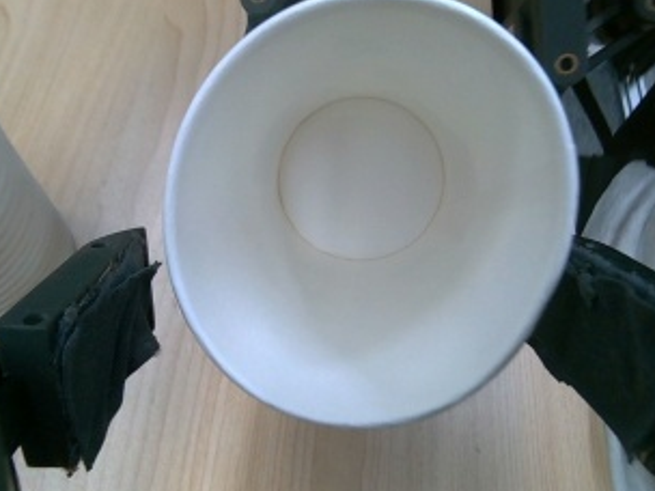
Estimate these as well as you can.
Pixel x=132, y=199 — depth?
The distance from the camera to pixel x=132, y=199 is 227 millimeters.

Pixel x=5, y=164 — depth?
The distance from the camera to pixel x=5, y=164 is 142 millimeters.

Pixel x=108, y=93 — depth?
The distance from the camera to pixel x=108, y=93 is 249 millimeters.

Pixel x=188, y=470 — depth?
The distance from the camera to pixel x=188, y=470 is 184 millimeters.

Pixel x=227, y=470 — depth?
The distance from the camera to pixel x=227, y=470 is 187 millimeters.

Pixel x=121, y=474 — depth?
The distance from the camera to pixel x=121, y=474 is 178 millimeters.

Checking: how far is pixel x=313, y=472 from my camera right now?
The depth of pixel x=313, y=472 is 193 millimeters.

